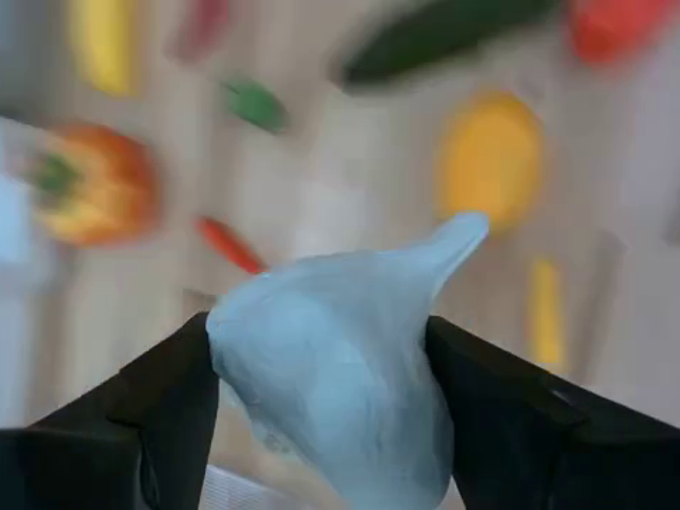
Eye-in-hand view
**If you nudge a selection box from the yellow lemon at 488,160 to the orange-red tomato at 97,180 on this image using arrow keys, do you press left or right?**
Left.

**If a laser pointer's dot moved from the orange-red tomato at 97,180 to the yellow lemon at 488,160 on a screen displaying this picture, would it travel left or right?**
Right.

